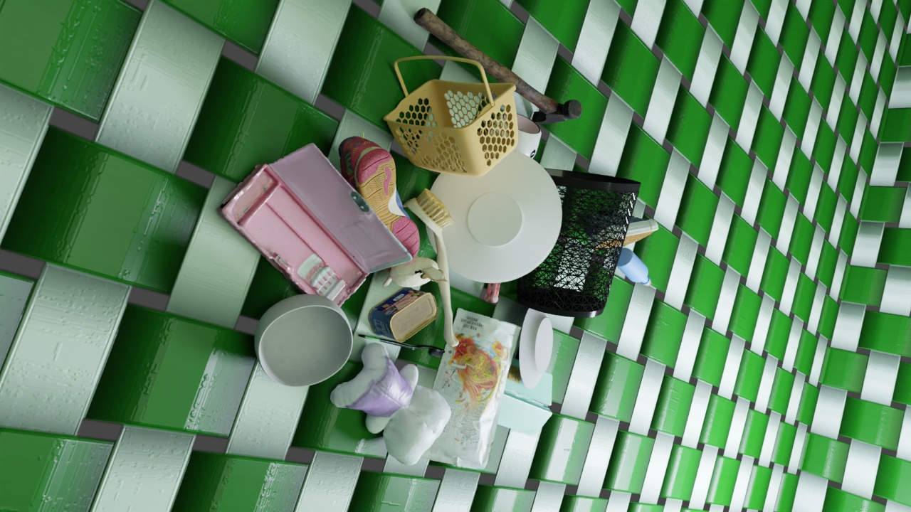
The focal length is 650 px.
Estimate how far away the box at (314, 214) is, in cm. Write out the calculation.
Edges: (255, 167), (361, 284)
True size ~ 22.1 cm
Size in pixels = sqrt((361 - 255)**2 + (284 - 167)**2) = 158 px
Depth = focal length * true size / size in pixels = 650 * 22.1 / 158 = 90.9 cm
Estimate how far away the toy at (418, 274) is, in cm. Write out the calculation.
Edges: (383, 284), (440, 269)
True size ~ 9.2 cm
Size in pixels = sqrt((440 - 383)**2 + (284 - 269)**2) = 59 px
Depth = focal length * true size / size in pixels = 650 * 9.2 / 59 = 101.4 cm
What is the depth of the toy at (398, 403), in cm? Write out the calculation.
Edges: (361, 352), (445, 427)
True size ~ 18.0 cm
Size in pixels = sqrt((445 - 361)**2 + (427 - 352)**2) = 113 px
Depth = focal length * true size / size in pixels = 650 * 18.0 / 113 = 103.5 cm
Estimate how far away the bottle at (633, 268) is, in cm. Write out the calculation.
Edges: (619, 254), (649, 285)
True size ~ 9.7 cm
Size in pixels = sqrt((649 - 619)**2 + (285 - 254)**2) = 43 px
Depth = focal length * true size / size in pixels = 650 * 9.7 / 43 = 146.6 cm
